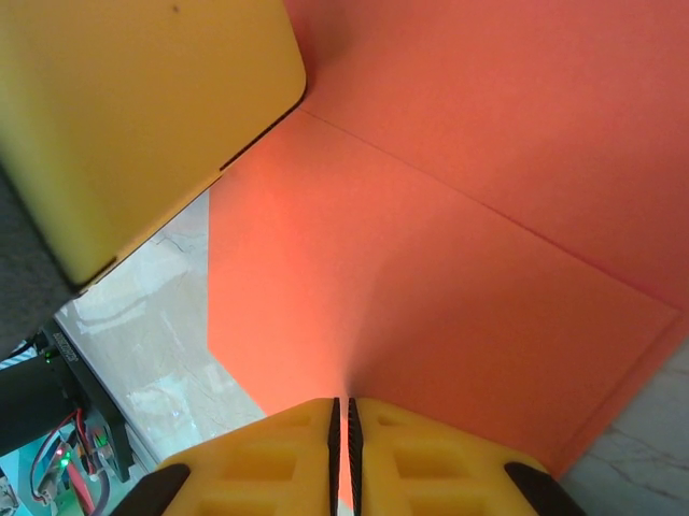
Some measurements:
Input: Is point column 90, row 468 farther from the camera than point column 337, row 251, or is it the other way around?
Output: point column 90, row 468
Input: If I'm looking through this camera, how far away is point column 380, row 261? Roughly is fine. Say it as you would aloud.
Output: seventy-six millimetres
Input: Is point column 354, row 151 further back in the scene than point column 54, row 361?
Output: nope
